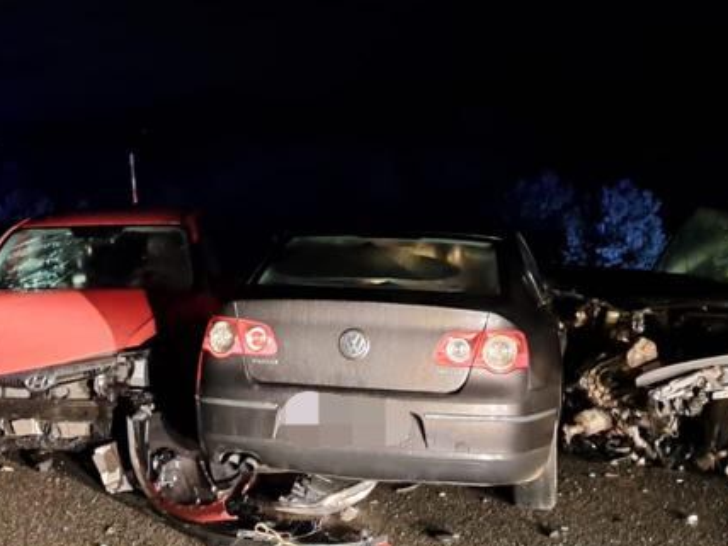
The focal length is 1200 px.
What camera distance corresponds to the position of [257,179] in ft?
138

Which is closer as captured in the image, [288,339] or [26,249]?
[288,339]

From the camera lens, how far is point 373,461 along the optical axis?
17.7 feet

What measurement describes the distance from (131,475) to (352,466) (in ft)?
5.04

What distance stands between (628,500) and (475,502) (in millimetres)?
846

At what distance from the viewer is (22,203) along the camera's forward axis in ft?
100

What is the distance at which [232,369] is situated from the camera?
554cm

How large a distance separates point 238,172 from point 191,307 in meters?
37.8

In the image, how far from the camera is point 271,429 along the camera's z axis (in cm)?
547

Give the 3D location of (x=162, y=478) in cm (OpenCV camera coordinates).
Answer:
(-105, 108, 619)

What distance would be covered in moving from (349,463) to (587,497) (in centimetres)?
175

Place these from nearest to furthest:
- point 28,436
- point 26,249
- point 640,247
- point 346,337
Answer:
point 346,337, point 28,436, point 26,249, point 640,247

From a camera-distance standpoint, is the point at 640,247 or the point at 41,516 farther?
the point at 640,247

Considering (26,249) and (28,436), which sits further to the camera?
(26,249)

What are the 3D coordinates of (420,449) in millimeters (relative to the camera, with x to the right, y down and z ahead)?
(250, 788, 5352)

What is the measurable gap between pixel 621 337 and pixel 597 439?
2.02 feet

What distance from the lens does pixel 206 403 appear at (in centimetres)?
559

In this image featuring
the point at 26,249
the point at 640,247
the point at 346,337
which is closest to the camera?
the point at 346,337

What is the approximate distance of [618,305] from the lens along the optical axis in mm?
7449

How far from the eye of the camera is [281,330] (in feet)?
17.9

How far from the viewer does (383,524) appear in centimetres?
597

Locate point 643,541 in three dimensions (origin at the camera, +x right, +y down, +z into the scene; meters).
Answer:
(1.33, 1.29, 5.83)

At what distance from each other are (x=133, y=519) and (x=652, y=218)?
52.9 feet
